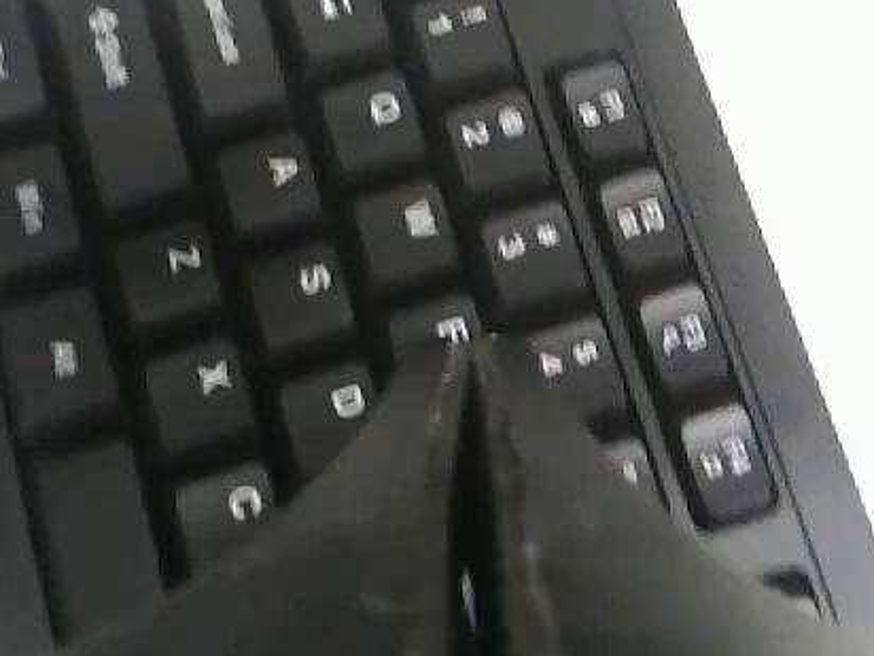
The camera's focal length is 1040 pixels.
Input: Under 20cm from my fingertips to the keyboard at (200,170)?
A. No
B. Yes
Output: B.
